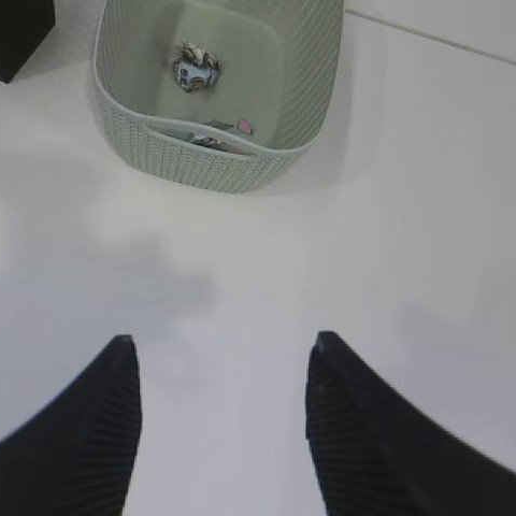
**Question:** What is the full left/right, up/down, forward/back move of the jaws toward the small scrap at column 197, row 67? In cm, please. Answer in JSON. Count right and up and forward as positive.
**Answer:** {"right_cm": -1.3, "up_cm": 2.3, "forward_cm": 34.1}

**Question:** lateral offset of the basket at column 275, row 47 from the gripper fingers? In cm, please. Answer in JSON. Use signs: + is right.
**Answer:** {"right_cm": 5.5}

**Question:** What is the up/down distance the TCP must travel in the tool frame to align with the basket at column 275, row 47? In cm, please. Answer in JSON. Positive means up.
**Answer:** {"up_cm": 3.3}

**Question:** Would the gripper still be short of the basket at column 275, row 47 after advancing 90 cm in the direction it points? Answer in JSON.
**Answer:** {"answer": false}

